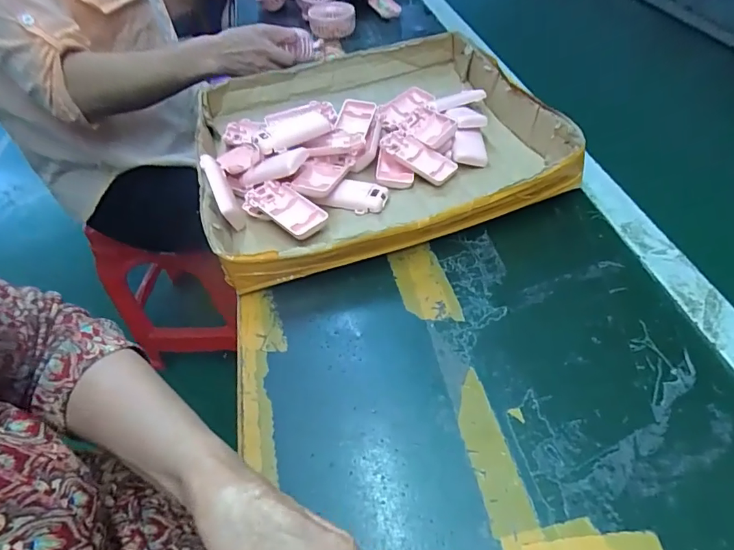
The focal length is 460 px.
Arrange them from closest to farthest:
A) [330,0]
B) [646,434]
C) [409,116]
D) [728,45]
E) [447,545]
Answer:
[447,545]
[646,434]
[409,116]
[728,45]
[330,0]

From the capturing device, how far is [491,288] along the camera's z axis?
1.455 ft

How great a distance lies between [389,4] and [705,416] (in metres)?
0.949

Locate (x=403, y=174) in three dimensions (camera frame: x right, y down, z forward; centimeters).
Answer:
(4.5, -12.2, 54.7)

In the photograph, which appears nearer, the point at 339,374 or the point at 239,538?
the point at 239,538

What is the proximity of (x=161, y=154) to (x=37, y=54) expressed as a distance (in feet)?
0.851

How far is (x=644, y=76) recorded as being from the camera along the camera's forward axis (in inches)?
44.39

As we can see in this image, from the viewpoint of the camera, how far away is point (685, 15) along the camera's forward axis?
82.2 cm

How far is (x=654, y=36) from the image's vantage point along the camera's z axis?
41.37 inches

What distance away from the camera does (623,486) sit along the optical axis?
0.322 metres

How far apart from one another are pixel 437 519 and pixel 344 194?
344mm

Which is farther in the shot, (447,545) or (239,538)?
(447,545)

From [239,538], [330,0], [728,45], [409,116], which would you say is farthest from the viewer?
[330,0]

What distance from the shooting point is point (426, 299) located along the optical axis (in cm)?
44.4

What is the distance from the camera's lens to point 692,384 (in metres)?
0.364

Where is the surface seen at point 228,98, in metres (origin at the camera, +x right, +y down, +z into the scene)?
(-0.210, -0.269, 0.691)

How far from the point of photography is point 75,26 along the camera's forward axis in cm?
62.5

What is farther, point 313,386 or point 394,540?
point 313,386

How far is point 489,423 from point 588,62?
1.371 metres

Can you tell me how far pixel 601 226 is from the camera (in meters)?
0.479

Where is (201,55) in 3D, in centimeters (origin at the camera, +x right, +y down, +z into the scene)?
(-25.4, -33.9, 69.9)

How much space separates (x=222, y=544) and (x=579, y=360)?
302 mm

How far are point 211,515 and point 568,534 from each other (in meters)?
0.228
